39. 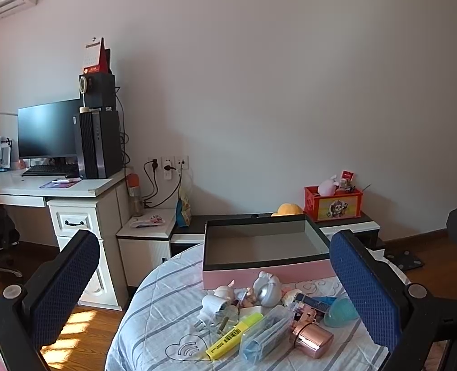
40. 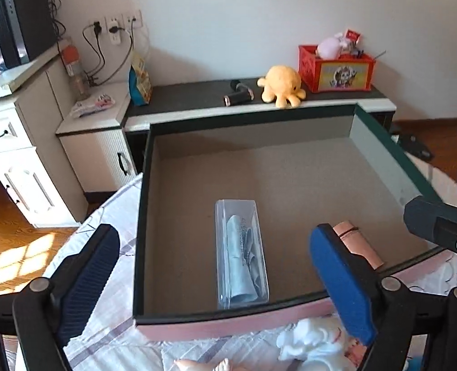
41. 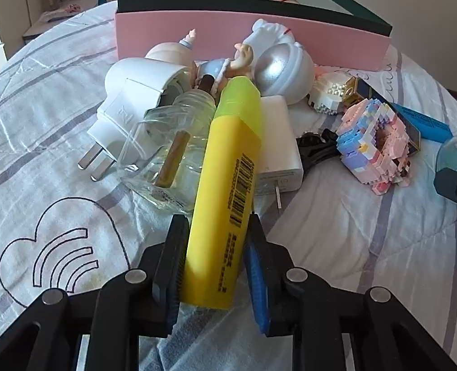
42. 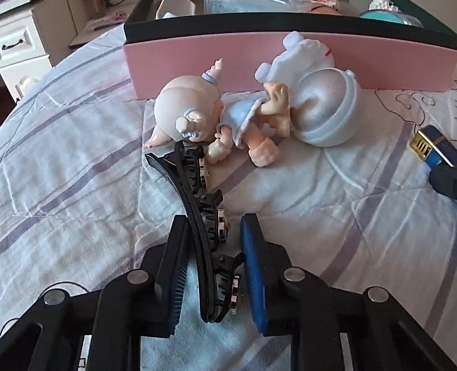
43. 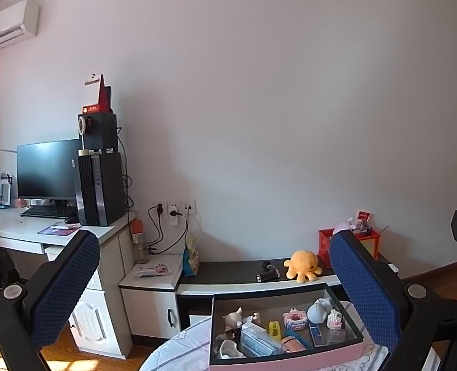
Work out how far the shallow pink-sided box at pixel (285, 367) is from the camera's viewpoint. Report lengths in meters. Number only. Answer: 0.41
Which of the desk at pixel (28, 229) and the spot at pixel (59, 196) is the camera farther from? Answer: spot at pixel (59, 196)
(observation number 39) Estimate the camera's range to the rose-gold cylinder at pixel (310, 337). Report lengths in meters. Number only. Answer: 0.35
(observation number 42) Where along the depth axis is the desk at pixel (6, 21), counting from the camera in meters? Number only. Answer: 0.61
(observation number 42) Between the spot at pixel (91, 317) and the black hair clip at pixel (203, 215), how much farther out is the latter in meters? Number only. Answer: 0.05
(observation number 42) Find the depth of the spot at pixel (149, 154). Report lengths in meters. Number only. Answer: 0.15
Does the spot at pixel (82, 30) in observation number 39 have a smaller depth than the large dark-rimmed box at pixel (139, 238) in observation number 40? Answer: no
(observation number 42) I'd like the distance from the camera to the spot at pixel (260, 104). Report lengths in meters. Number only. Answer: 0.13
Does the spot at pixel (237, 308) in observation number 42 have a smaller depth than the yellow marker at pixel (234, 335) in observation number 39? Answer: yes
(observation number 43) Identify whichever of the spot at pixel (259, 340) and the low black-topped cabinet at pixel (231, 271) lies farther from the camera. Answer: low black-topped cabinet at pixel (231, 271)
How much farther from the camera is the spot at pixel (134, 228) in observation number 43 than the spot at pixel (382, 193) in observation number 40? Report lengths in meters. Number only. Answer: 1.23
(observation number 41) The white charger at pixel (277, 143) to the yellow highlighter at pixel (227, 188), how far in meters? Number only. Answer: 0.05
